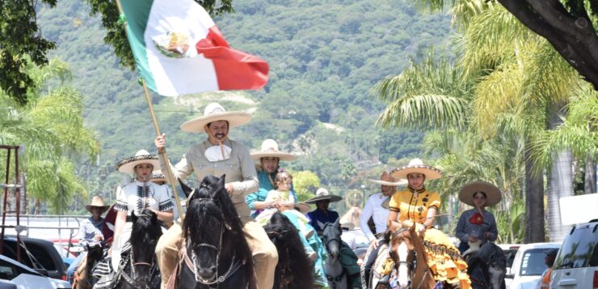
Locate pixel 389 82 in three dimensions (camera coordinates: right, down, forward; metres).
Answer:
(2.86, -1.95, 38.75)

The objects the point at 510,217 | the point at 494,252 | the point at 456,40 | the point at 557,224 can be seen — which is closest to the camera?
the point at 494,252

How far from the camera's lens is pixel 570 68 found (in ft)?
71.1

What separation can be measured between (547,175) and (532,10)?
15.4m

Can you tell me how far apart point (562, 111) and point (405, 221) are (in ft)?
45.9

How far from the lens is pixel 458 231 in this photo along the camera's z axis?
1884cm

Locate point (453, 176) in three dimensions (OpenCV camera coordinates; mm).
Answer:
(6087, 1240, 48531)

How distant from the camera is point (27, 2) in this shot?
20.2 meters

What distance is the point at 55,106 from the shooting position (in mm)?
50375

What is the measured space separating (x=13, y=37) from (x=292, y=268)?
891cm

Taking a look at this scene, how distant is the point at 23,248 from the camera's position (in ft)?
71.5

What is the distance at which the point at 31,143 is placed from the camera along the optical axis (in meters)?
45.5

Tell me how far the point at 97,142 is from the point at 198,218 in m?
47.5

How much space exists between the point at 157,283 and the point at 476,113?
15.7 m

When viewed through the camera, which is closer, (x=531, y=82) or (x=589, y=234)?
(x=589, y=234)

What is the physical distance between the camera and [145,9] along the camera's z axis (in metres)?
12.3

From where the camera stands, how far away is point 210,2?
2105 centimetres

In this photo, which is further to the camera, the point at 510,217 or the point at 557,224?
the point at 510,217

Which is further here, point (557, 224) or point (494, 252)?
point (557, 224)

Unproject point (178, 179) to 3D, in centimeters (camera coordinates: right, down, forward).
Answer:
(-118, 34, 1212)

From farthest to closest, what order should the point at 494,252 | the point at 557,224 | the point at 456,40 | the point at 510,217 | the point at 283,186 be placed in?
the point at 510,217 → the point at 456,40 → the point at 557,224 → the point at 494,252 → the point at 283,186

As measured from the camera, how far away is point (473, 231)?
1864 cm

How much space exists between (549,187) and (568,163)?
37.9 inches
